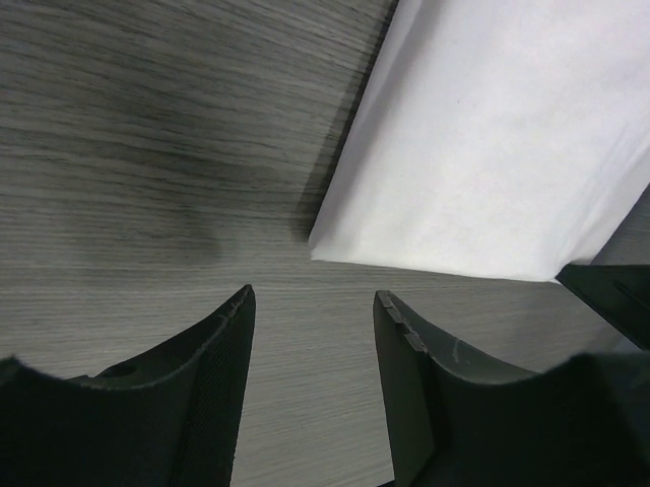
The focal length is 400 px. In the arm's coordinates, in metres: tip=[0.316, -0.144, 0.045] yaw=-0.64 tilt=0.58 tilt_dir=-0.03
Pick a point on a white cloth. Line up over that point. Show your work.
White cloth: pixel (495, 161)
Spot straight below the gripper: (282, 253)
Error right in the image ≈ 0.108 m
Error up in the image ≈ 0.027 m
Image right, in the arm's axes = (cos(yaw), sin(yaw)) = (cos(-0.64), sin(-0.64)) = (0.802, -0.597)
Image up, in the arm's axes = (-sin(yaw), cos(yaw)) = (0.597, 0.802)
Move = error right · image right + error up · image up = 0.108 · (0.802, -0.597) + 0.027 · (0.597, 0.802) = (0.103, -0.043) m
Target = tip + move = (0.316, -0.144) + (0.103, -0.043) = (0.419, -0.187) m
Distance to move = √(0.103² + (-0.043)²) = 0.112 m
Lined up already (within 0.02 m)? 0.112 ≥ 0.02, so no
